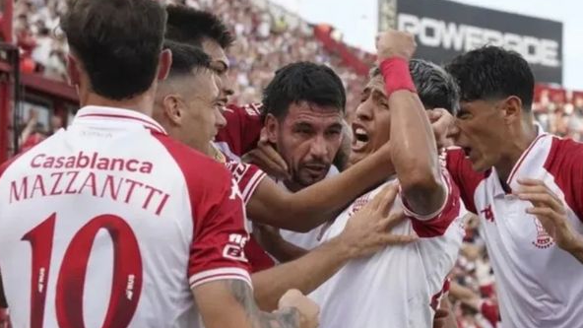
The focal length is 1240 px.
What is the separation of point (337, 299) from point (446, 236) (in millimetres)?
396

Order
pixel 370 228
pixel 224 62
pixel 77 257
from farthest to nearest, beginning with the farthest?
pixel 224 62 > pixel 370 228 > pixel 77 257

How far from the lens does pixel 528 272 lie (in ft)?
15.8

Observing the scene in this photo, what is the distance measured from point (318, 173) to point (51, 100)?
9.22m

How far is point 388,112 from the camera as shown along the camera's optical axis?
3.97 meters

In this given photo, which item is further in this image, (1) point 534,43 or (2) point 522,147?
(1) point 534,43

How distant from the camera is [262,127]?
4.64 metres

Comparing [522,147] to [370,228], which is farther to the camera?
[522,147]

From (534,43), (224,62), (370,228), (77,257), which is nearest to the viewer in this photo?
(77,257)

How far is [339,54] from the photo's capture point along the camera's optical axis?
114 feet

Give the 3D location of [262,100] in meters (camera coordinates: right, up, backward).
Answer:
(-0.11, 0.24, -4.62)

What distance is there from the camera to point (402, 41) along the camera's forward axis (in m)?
3.89

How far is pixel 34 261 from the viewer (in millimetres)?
2915

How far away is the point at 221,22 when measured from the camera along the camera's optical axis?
15.4 feet

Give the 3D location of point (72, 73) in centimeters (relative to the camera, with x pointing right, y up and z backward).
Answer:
(-54, 22, -303)

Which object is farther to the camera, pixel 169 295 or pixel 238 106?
pixel 238 106

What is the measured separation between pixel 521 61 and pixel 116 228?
8.35 feet

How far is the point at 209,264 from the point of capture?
2.82m

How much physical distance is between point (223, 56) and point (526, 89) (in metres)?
1.25

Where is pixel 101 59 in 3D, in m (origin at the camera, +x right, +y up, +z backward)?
(-0.45, 0.25, -2.92)

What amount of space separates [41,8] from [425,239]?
14675 millimetres

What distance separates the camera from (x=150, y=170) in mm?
2879

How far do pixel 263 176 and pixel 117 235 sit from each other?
43.1 inches
